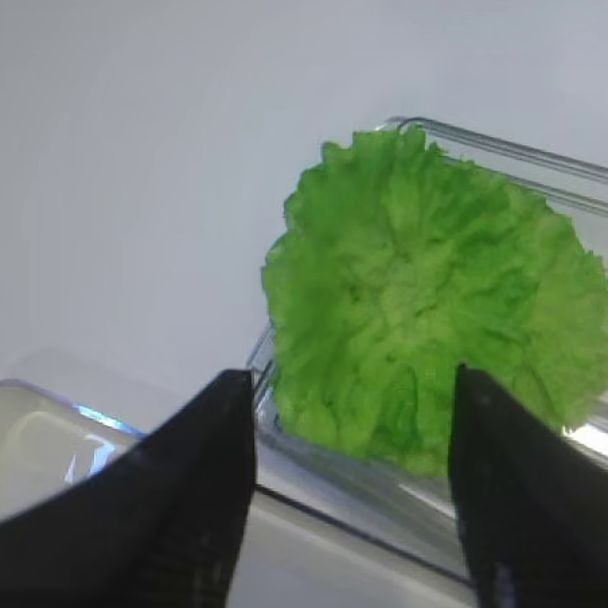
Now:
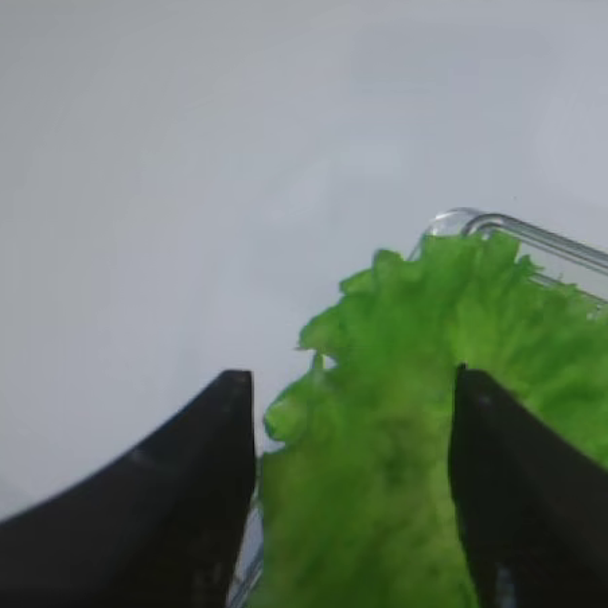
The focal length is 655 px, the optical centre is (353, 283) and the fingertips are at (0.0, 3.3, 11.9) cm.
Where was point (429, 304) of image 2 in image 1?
[366, 179]
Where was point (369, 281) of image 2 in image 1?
[324, 166]
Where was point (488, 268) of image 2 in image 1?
[407, 152]
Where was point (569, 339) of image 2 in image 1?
[473, 200]
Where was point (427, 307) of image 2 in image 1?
[365, 181]
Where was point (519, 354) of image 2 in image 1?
[438, 213]
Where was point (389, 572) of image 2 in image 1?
[357, 358]
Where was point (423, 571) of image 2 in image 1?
[381, 358]
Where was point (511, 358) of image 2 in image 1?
[432, 216]
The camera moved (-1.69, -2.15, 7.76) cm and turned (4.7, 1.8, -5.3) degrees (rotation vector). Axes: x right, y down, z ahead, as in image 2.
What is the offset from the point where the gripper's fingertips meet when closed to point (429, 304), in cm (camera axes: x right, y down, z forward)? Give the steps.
Match in image 1: (366, 179)
Lens distortion: small
Corrected for the turn = (366, 179) rotated by (-4.7, -1.8, 5.3) degrees = (352, 234)
Parallax in x = 352 - 429 = -77 px
Pixels from centre = 352 - 353 = -1 px
Depth = (focal length * move right - pixels from centre * move ahead) / parallax = (655 * (-1.69) - (-1) * 7.76) / (-77) = (-1106.95 - (-7.76)) / (-77) = -1099.19 / (-77) = 14.3 cm
Right of the camera = (x - centre x) * depth / focal length = (429 - 353) * 14.3 / 655 = 1.7 cm
Down from the camera = (y - centre y) * depth / focal length = (304 - 283) * 14.3 / 655 = 0.5 cm
From the fingertips = (right, down, depth) - fingertips = (1.7, 0.5, 14.3) - (0.0, 3.3, 11.9) = (1.7, -2.8, 2.4) cm
Would the fingertips close on that exact spot? no
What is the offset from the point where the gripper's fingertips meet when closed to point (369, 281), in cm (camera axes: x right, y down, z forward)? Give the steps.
Match in image 1: (324, 166)
Lens distortion: small
Corrected for the turn = (324, 166) rotated by (-4.7, -1.8, 5.3) degrees = (312, 217)
Parallax in y = 217 - 281 = -64 px
Pixels from centre = 217 - 283 = -66 px
Depth = (focal length * move down - pixels from centre * move ahead) / parallax = (655 * (-2.15) - (-66) * 7.76) / (-64) = (-1408.25 - (-512.16)) / (-64) = -896.09 / (-64) = 14.0 cm
Right of the camera = (x - centre x) * depth / focal length = (369 - 353) * 14.0 / 655 = 0.3 cm
Down from the camera = (y - centre y) * depth / focal length = (281 - 283) * 14.0 / 655 = 0.0 cm
From the fingertips = (right, down, depth) - fingertips = (0.3, 0.0, 14.0) - (0.0, 3.3, 11.9) = (0.3, -3.3, 2.1) cm
Would the fingertips close on that exact spot? no
